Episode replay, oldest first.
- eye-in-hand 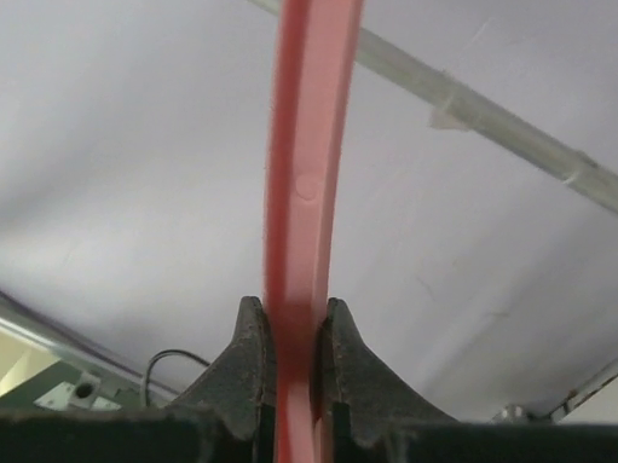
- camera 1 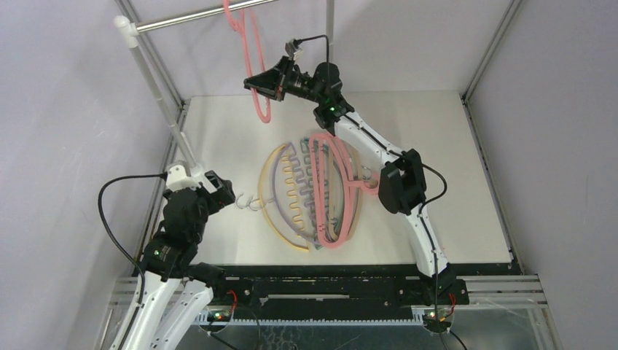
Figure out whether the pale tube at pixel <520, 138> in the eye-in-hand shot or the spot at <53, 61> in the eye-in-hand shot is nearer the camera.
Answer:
the pale tube at pixel <520, 138> in the eye-in-hand shot
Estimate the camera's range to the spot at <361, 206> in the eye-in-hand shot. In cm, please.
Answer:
about 62 centimetres
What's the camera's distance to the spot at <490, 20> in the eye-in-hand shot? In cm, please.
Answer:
about 49 centimetres
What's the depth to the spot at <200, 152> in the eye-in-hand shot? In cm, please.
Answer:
about 62 centimetres
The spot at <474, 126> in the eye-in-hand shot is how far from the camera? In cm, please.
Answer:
about 34 centimetres
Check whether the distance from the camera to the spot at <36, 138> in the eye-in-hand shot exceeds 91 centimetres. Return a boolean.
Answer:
false
